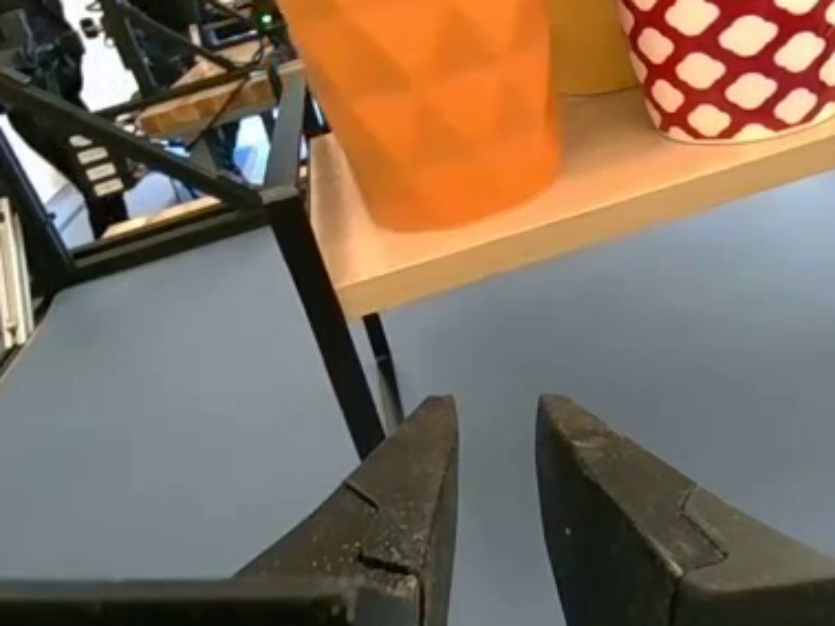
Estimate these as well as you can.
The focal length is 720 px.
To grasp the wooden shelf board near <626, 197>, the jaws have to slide right.
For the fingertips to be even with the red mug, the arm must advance 130 millimetres.
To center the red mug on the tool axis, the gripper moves 75 millimetres to the right and 64 millimetres up.
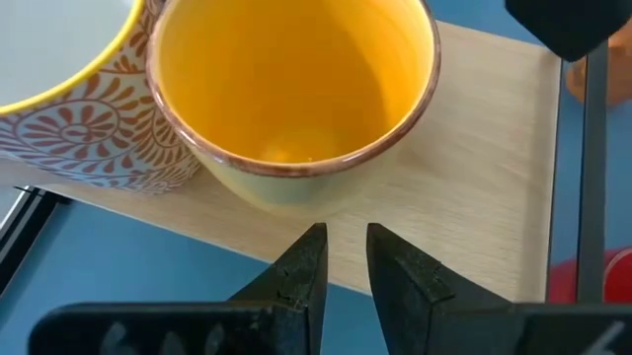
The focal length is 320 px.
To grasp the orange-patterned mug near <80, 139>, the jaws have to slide left.
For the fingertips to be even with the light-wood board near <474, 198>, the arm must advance 74 millimetres.
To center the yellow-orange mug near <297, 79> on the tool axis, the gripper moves 20 millimetres to the left and 49 millimetres up.
